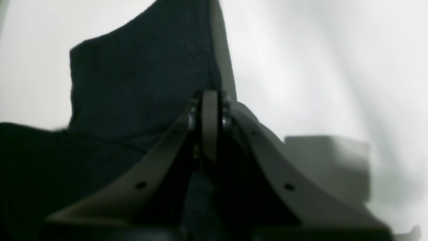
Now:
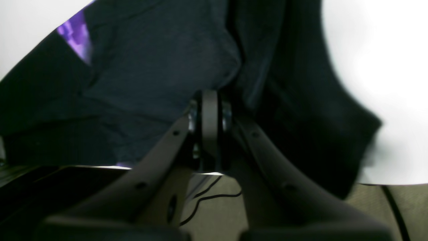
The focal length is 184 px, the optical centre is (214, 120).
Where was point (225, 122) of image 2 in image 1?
on the gripper
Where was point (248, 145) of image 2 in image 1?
on the gripper
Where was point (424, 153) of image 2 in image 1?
out of view
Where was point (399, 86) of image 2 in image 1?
out of view
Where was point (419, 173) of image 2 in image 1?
out of view
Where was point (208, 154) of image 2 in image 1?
on the gripper
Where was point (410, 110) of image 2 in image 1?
out of view
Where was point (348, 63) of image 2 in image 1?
out of view
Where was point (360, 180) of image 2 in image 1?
out of view
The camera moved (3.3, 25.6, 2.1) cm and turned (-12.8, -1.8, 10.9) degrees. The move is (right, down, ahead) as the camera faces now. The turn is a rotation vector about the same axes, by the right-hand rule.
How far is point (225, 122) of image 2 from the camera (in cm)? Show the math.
Same point in image 1: it moves with the camera, so can't triangulate
Depth ≈ 9.5 cm
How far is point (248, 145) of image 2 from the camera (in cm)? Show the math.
Same point in image 1: it moves with the camera, so can't triangulate
Depth ≈ 7.6 cm
